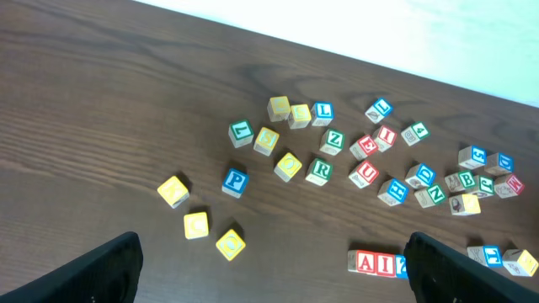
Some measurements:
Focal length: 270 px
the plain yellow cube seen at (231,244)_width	0.030 m
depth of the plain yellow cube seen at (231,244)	0.362 m
